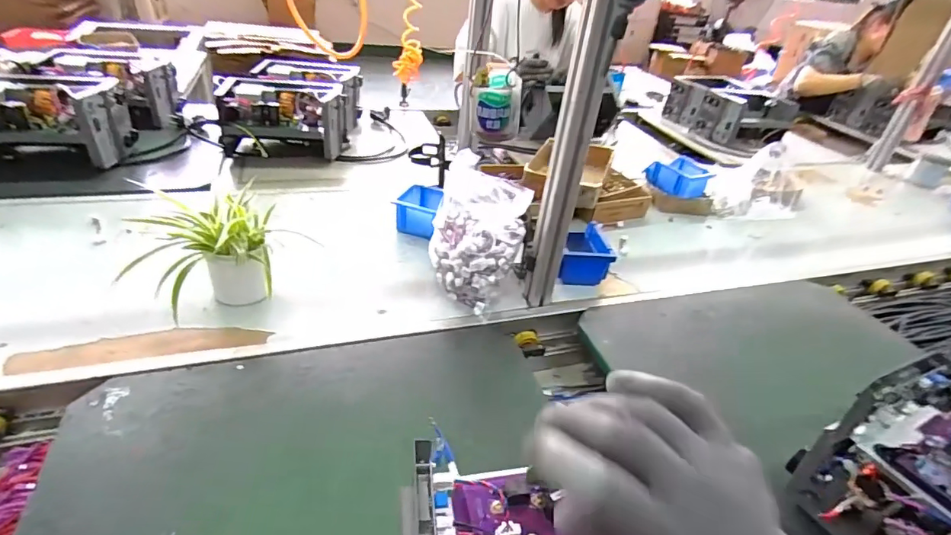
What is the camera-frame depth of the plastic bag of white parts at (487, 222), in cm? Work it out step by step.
Edge pixels: (465, 149), (478, 315)
True size across the line of sight ≈ 28.8 cm
Apparent size = sqrt((478 - 465)^2 + (315 - 149)^2) = 167 px
Focal length ≈ 480 px
Distance = focal length * true size / apparent size = 480 * 28.8 / 167 = 82.8 cm
